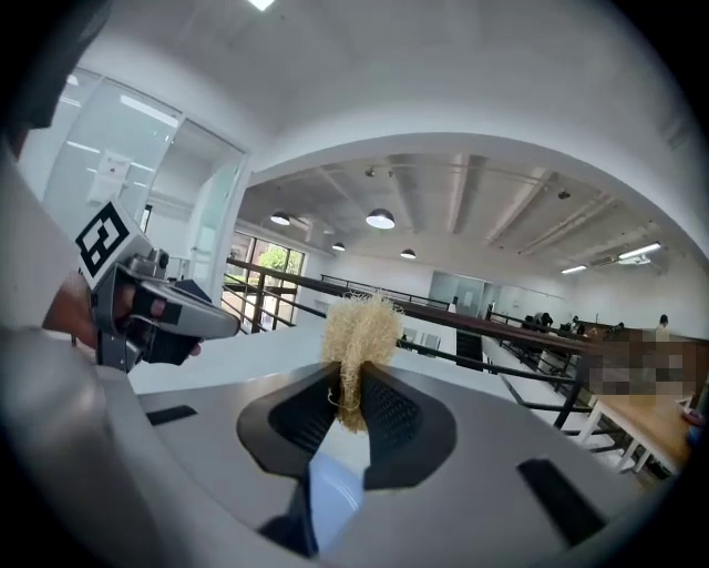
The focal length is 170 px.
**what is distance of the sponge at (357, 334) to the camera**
11.0 centimetres

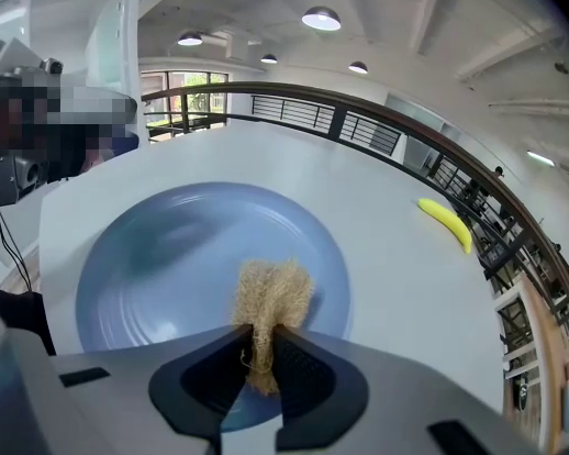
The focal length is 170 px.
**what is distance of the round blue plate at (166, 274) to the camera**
15.1 centimetres

